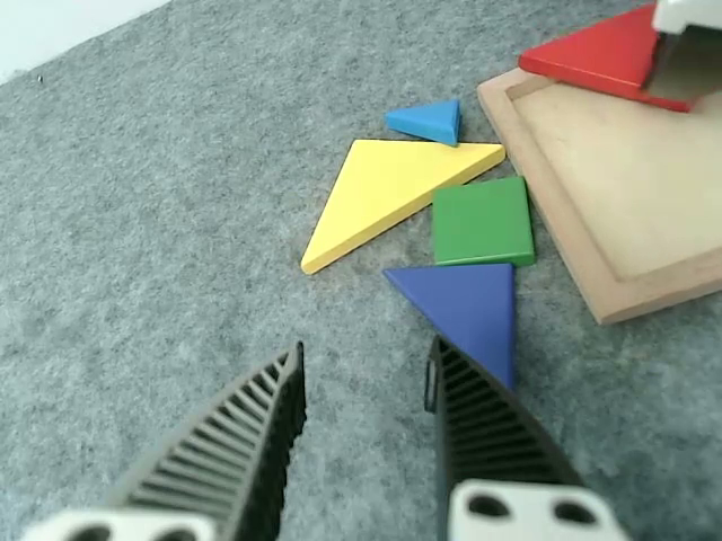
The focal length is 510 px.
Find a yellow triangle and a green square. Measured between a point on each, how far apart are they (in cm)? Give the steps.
Yellow triangle: pixel (387, 180), depth ≈ 20.4 cm
Green square: pixel (482, 225), depth ≈ 17.8 cm
Offset in the image plane ≈ 3.8 cm
Depth offset = 20.4 − 17.8 = 2.6 cm
Straight-line distance = √(offset in the image plane² + depth offset²) = √(3.8² + 2.6²) = 4.6 cm
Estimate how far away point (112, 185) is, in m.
0.269
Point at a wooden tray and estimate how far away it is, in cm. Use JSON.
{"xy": [623, 174], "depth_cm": 17.4}
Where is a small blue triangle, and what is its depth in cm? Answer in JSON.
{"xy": [434, 123], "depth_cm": 20.3}
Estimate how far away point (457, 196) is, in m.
0.187
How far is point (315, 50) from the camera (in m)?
0.262
